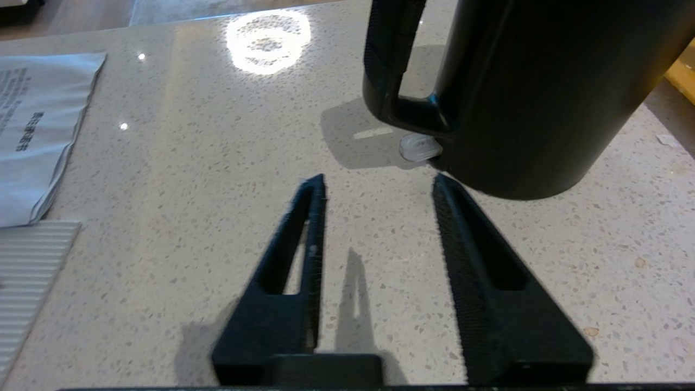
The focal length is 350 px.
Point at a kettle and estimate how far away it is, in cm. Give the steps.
Location: (538, 93)
Opposite edges: (364, 100), (643, 100)
Size in the image = 643 − 364 = 279 px
Physical size ≈ 15.9 cm
Depth = focal length × physical size ÷ size in the image = 350 × 15.9 ÷ 279 = 19.9 cm
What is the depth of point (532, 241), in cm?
24.8
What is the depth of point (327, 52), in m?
0.355
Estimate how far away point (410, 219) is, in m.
0.260
